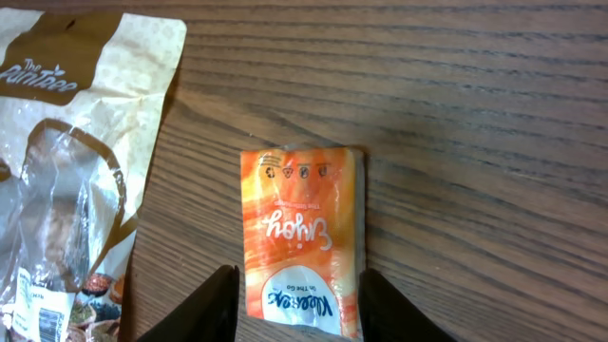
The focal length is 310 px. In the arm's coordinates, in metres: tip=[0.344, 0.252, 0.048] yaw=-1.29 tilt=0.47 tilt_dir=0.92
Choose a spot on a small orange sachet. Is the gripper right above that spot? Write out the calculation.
Small orange sachet: at (300, 184)
Going straight down, the gripper lands at: (319, 257)
Error right in the picture ≈ -0.009 m
Error up in the picture ≈ 0.027 m
Picture right, in the arm's axes = (cos(yaw), sin(yaw)) = (cos(-1.29), sin(-1.29)) = (0.277, -0.961)
Picture up, in the arm's axes = (-sin(yaw), cos(yaw)) = (0.961, 0.277)
Move = error right * picture right + error up * picture up = -0.009 * (0.277, -0.961) + 0.027 * (0.961, 0.277) = (0.023, 0.016) m
Goal = tip + move = (0.344, 0.252) + (0.023, 0.016) = (0.367, 0.268) m
Distance to move = sqrt(0.023^2 + 0.016^2) = 0.028 m
Lined up (within 0.02 m)? 0.028 >= 0.02, so no
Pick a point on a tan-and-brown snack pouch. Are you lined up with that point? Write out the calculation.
Tan-and-brown snack pouch: at (89, 62)
Going straight down, the gripper lands at: (319, 257)
Error right in the picture ≈ -0.136 m
Error up in the picture ≈ 0.090 m
Picture right, in the arm's axes = (cos(yaw), sin(yaw)) = (cos(-1.29), sin(-1.29)) = (0.277, -0.961)
Picture up, in the arm's axes = (-sin(yaw), cos(yaw)) = (0.961, 0.277)
Move = error right * picture right + error up * picture up = -0.136 * (0.277, -0.961) + 0.090 * (0.961, 0.277) = (0.049, 0.156) m
Goal = tip + move = (0.344, 0.252) + (0.049, 0.156) = (0.393, 0.408) m
Distance to move = sqrt(0.049^2 + 0.156^2) = 0.164 m
Lined up (within 0.02 m)? 0.164 >= 0.02, so no
